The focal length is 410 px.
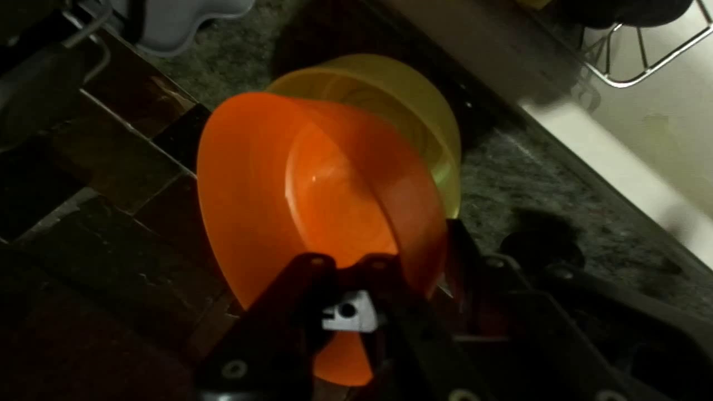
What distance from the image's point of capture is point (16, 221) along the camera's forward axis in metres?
0.215

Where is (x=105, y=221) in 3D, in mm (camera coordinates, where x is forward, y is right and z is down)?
(234, -146, 11)

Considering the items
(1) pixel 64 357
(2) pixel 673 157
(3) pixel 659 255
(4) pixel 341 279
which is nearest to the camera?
(4) pixel 341 279

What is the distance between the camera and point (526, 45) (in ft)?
0.749

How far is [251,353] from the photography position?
88 millimetres

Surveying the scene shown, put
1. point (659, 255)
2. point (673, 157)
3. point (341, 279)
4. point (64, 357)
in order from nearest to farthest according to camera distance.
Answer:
point (341, 279) → point (64, 357) → point (659, 255) → point (673, 157)

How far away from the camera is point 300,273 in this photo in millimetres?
118

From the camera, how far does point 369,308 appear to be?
4.53 inches

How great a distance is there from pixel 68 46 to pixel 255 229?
0.116 meters

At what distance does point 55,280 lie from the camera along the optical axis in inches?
8.30

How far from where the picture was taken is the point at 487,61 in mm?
223

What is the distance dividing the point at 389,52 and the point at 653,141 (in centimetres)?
17.6

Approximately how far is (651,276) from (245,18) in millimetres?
274

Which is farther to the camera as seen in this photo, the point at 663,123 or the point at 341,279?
the point at 663,123

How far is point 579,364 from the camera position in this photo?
7.6cm

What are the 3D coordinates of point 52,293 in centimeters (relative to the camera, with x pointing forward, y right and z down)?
(20.8, -15.6, 4.6)

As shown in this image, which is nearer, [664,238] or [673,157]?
[664,238]

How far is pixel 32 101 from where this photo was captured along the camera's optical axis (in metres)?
0.169

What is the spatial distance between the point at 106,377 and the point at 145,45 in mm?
181

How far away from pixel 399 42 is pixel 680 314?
168 millimetres

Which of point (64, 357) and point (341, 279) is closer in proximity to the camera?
point (341, 279)

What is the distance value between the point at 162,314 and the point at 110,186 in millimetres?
84

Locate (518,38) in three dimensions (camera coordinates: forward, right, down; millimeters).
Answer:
(227, 88, -91)
